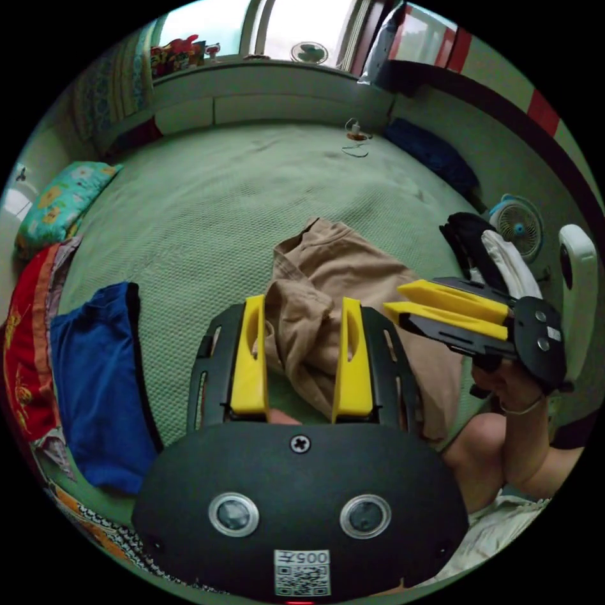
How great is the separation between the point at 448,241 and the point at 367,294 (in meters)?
0.424

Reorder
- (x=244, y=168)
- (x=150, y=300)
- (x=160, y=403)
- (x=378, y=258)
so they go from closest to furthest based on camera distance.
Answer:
1. (x=160, y=403)
2. (x=150, y=300)
3. (x=378, y=258)
4. (x=244, y=168)

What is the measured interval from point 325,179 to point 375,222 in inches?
8.89

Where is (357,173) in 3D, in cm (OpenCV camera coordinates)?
(20.7, -48.9, 56.3)

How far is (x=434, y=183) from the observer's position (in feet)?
2.383

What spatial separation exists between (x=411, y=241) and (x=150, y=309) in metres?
0.613

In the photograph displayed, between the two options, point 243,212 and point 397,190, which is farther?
point 397,190

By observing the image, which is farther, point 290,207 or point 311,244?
point 290,207

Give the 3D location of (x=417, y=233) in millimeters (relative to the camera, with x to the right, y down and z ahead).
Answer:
(331, -202, 437)

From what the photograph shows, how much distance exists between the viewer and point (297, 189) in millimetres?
446

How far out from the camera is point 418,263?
1.263 ft

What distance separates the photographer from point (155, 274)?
27.6 cm

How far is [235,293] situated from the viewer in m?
0.287

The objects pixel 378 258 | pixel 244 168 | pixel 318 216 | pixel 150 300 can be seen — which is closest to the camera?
pixel 150 300

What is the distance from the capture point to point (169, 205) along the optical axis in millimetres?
371

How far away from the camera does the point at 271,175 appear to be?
1.549 ft

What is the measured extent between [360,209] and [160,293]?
1.661 ft

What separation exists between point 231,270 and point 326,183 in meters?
0.412

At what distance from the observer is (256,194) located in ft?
1.353

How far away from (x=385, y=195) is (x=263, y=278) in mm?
515

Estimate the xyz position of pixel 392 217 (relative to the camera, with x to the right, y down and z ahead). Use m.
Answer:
(0.261, -0.250, 0.453)

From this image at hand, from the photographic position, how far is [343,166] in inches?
22.89

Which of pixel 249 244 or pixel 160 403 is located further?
pixel 249 244
